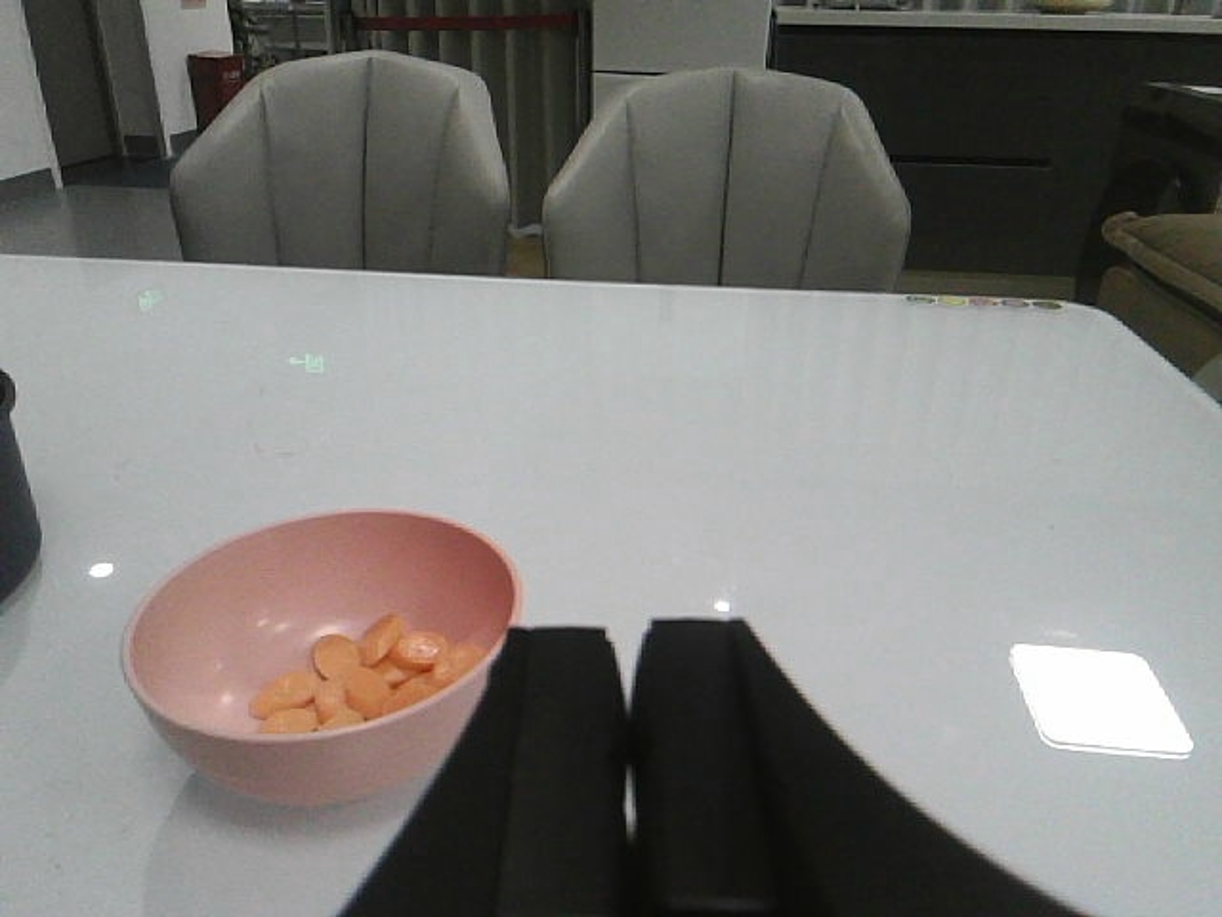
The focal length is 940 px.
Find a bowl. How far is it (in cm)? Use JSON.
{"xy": [235, 619], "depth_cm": 36.9}
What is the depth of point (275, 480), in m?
0.538
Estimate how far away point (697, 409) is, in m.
0.637
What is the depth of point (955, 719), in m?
0.371
